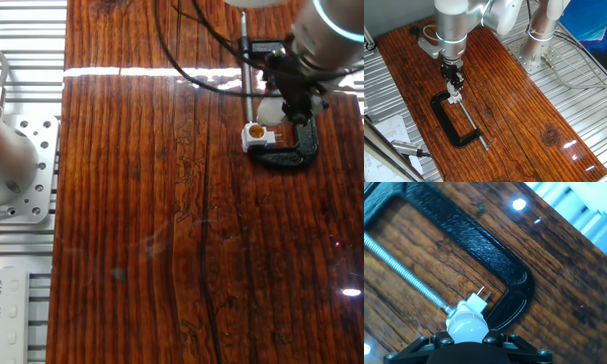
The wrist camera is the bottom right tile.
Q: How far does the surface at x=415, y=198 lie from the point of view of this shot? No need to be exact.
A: 35cm.
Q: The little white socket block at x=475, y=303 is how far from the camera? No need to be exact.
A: 34cm.
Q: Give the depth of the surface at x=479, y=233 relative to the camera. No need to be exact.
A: 36cm.
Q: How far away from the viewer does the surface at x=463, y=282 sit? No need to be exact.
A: 36cm.
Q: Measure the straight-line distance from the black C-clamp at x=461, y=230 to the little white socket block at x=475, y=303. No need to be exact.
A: 12cm.
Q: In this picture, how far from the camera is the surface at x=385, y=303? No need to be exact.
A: 35cm.
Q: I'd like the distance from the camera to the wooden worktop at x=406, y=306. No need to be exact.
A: 35cm.
